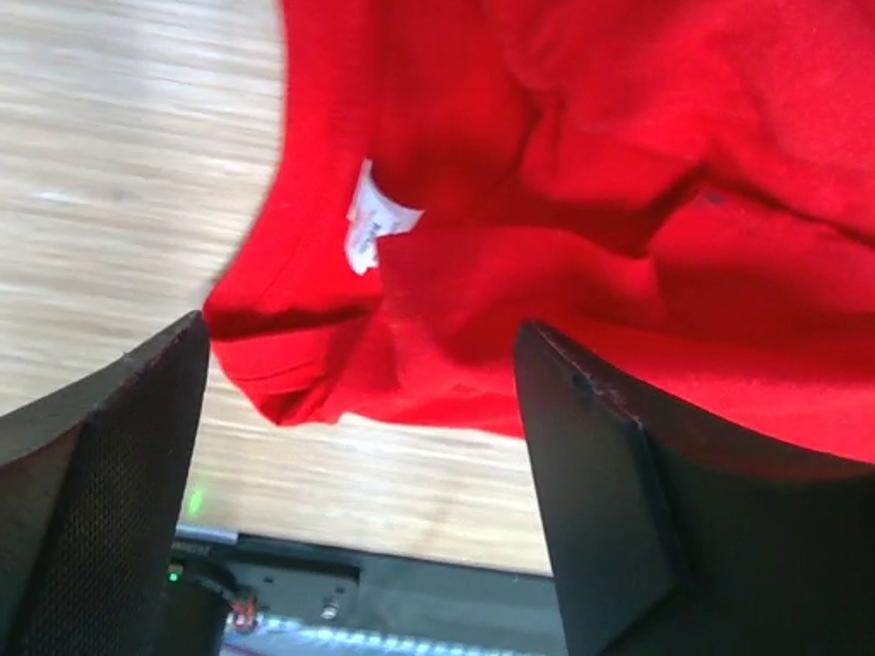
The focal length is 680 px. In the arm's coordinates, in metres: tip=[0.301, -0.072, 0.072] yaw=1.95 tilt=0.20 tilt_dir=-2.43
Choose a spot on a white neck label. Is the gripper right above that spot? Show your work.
White neck label: at (374, 218)
Where the gripper would land: (379, 197)
Error right in the image ≈ -0.001 m
Error up in the image ≈ -0.006 m
Image right, in the arm's axes = (cos(yaw), sin(yaw)) = (cos(1.95), sin(1.95)) = (-0.370, 0.929)
Image up, in the arm's axes = (-sin(yaw), cos(yaw)) = (-0.929, -0.370)
Move = error right × image right + error up × image up = -0.001 × (-0.370, 0.929) + (-0.006) × (-0.929, -0.370) = (0.006, 0.001) m
Target = tip + move = (0.301, -0.072) + (0.006, 0.001) = (0.307, -0.071) m
Length of the move = √(0.006² + 0.001²) = 0.006 m
Lined up (within 0.02 m)? 0.006 < 0.02, so yes
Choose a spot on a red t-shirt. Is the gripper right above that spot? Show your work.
Red t-shirt: at (632, 57)
Where the gripper would land: (379, 197)
Error right in the image ≈ 0.061 m
Error up in the image ≈ 0.042 m
Image right, in the arm's axes = (cos(yaw), sin(yaw)) = (cos(1.95), sin(1.95)) = (-0.370, 0.929)
Image up, in the arm's axes = (-sin(yaw), cos(yaw)) = (-0.929, -0.370)
Move = error right × image right + error up × image up = 0.061 × (-0.370, 0.929) + 0.042 × (-0.929, -0.370) = (-0.062, 0.041) m
Target = tip + move = (0.301, -0.072) + (-0.062, 0.041) = (0.239, -0.031) m
Length of the move = √((-0.062)² + 0.041²) = 0.074 m
Lined up (within 0.02 m)? 0.074 ≥ 0.02, so no
